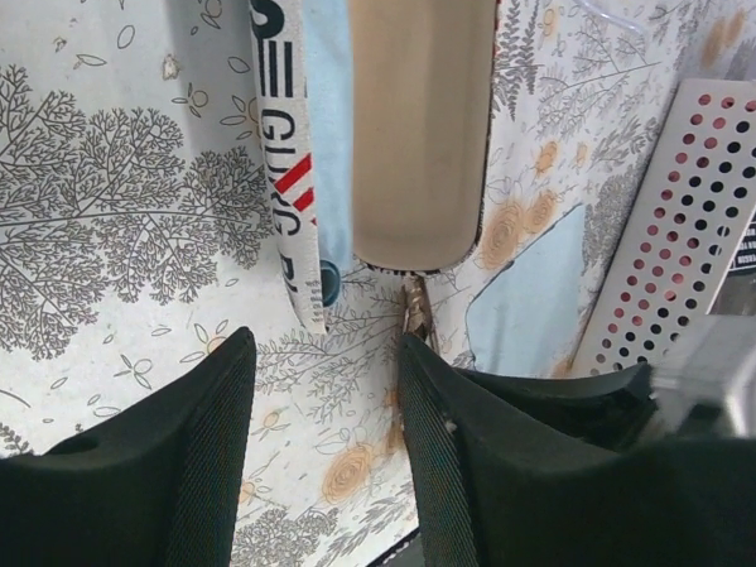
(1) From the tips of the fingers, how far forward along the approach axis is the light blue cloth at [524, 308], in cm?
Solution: That'd be 15.0 centimetres.
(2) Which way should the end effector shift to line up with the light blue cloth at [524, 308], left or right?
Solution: That's right.
